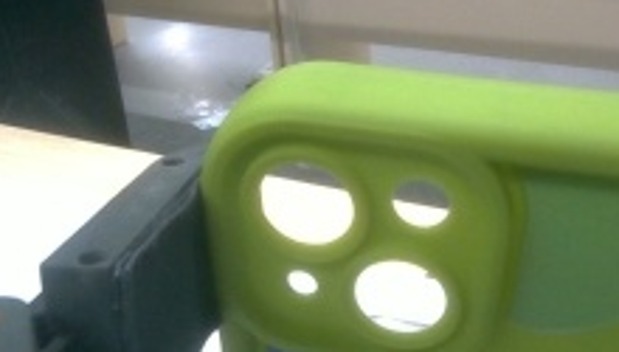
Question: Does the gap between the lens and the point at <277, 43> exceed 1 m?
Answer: Yes

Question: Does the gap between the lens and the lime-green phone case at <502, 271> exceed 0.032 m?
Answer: Yes

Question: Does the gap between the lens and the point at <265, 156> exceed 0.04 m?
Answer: Yes

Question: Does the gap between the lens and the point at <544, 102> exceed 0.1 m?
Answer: No

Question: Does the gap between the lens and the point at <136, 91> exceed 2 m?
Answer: Yes

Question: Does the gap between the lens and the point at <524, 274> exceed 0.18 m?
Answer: No

